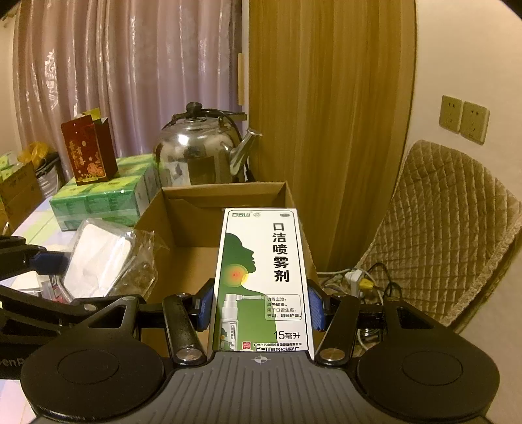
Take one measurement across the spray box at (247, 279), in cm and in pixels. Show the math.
Actual span ~ 4.9 cm
Edge pixels: (215, 277), (306, 283)
Span in the image = sqrt((306 - 215)**2 + (283 - 277)**2) = 91 px
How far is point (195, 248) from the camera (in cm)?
44.7
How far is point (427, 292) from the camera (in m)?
0.48
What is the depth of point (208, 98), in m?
1.26
